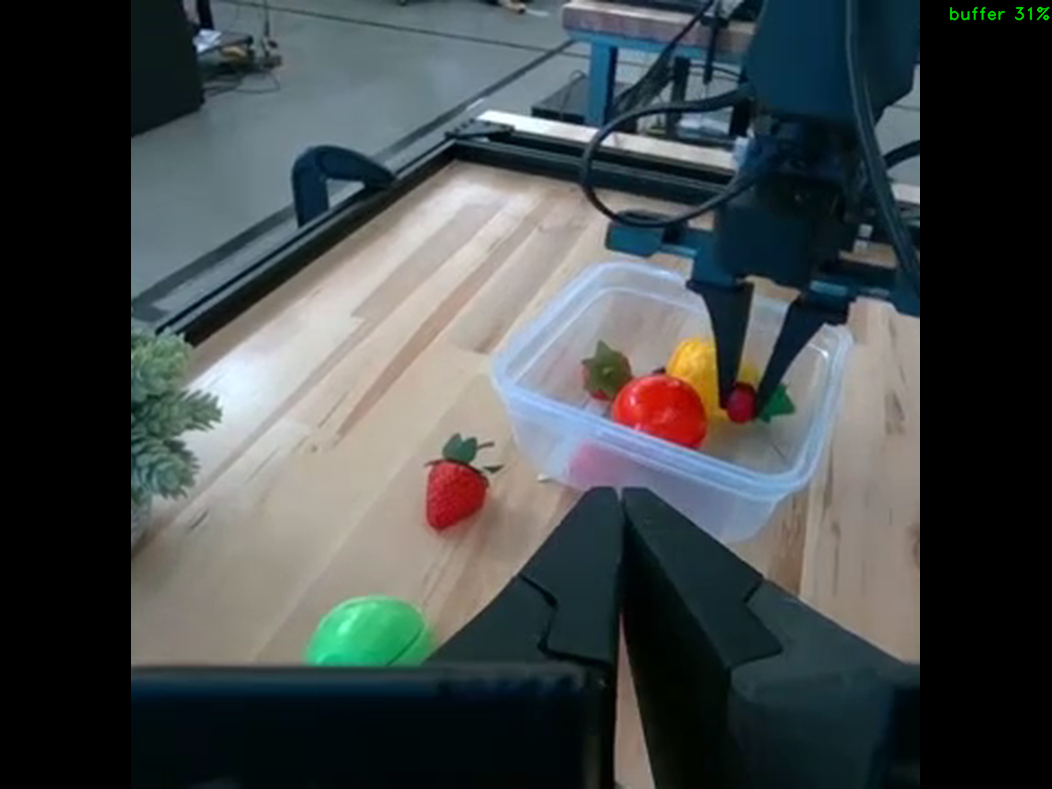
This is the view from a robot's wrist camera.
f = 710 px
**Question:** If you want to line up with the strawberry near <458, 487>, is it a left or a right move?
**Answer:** Left

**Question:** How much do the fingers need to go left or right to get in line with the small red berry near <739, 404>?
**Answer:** Right 9.0 cm

